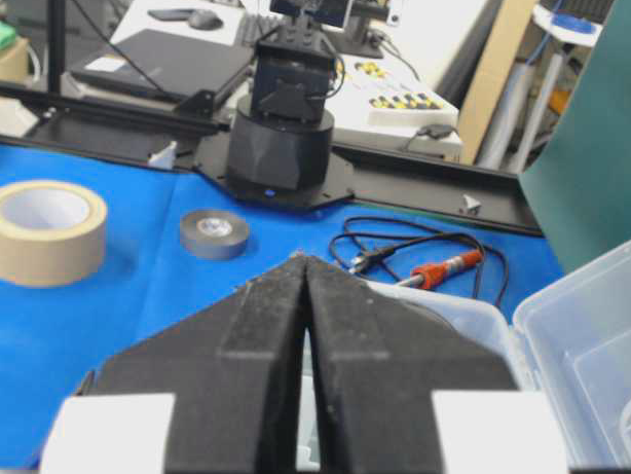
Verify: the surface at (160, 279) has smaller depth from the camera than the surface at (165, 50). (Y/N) Y.
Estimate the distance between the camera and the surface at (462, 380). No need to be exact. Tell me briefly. Close to 0.09 metres.
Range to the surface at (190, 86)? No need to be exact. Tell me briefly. 1.05 metres, roughly.
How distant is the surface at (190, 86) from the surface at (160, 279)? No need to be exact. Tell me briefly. roughly 0.53 metres
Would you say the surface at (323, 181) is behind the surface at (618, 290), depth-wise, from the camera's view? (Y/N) Y.
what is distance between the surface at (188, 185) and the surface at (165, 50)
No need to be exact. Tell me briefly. approx 0.53 metres
